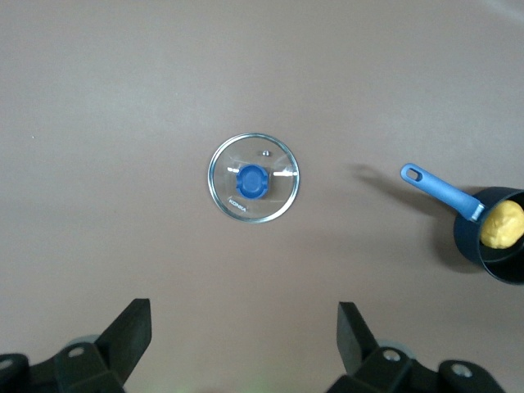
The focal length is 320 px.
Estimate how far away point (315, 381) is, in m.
0.661
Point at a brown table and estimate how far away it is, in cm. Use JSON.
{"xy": [123, 98], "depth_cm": 58.4}
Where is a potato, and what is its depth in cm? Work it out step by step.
Position in the image: (501, 225)
Opposite edges: (501, 202), (501, 249)
Apparent size = 249 - 202 = 47 px
Physical size ≈ 9.0 cm
Distance = focal length * physical size / apparent size = 320 * 9.0 / 47 = 61.3 cm
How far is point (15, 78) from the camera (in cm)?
57.9
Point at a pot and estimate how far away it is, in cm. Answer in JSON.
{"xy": [491, 250], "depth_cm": 61.9}
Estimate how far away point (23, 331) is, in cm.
64.9
